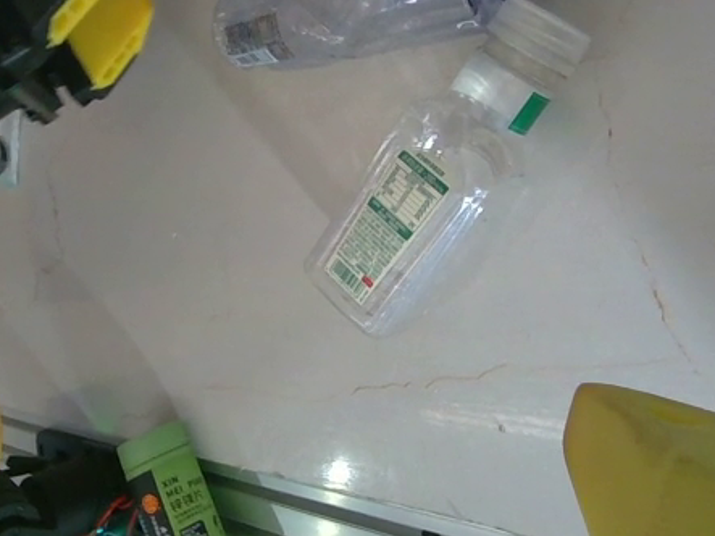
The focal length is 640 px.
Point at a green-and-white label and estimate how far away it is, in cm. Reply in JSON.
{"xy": [412, 188], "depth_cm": 27.8}
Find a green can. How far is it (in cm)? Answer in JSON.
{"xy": [178, 519], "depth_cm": 41.9}
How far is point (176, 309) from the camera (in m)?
0.47
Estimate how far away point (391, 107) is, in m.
0.35
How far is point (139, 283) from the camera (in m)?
0.50
